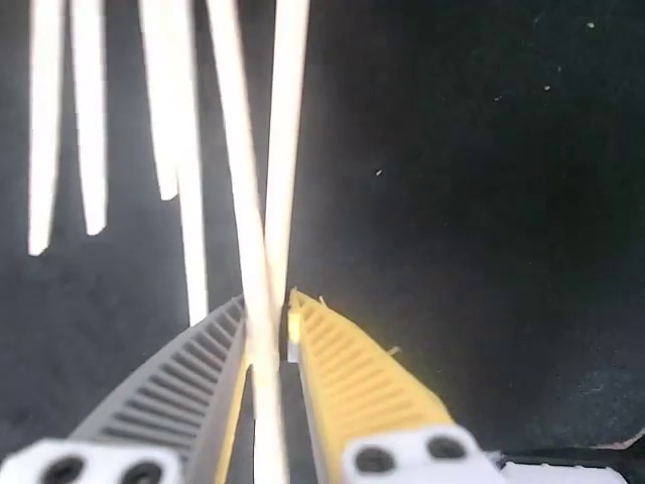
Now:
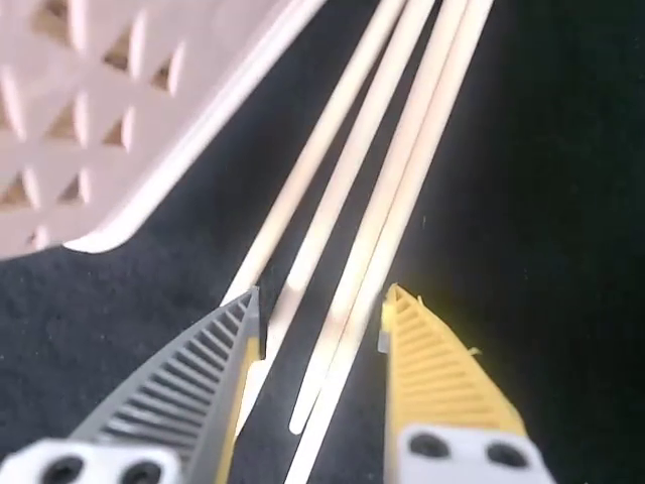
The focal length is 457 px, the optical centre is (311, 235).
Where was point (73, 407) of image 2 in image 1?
[0, 254]
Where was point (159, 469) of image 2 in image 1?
on the gripper
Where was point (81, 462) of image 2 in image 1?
on the gripper
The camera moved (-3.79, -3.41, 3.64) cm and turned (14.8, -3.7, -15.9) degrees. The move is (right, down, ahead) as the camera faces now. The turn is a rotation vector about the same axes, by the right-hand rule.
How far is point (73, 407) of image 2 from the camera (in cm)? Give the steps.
Same point in image 1: (0, 254)
Lens distortion: small
With the camera's turn undone = (0, 254) rotated by (-14.8, 3.7, 15.9) degrees = (26, 289)
Shift in y = 289 - 407 = -118 px
Pixels from centre = 289 - 235 = 54 px
Depth = (focal length * move down - pixels from centre * move ahead) / shift = (457 * (-3.41) - 54 * 3.64) / (-118) = (-1558.37 - 196.56) / (-118) = -1754.93 / (-118) = 14.9 cm
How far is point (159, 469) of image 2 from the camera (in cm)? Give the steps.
Same point in image 1: it moves with the camera, so can't triangulate
Estimated depth ≈ 7.0 cm
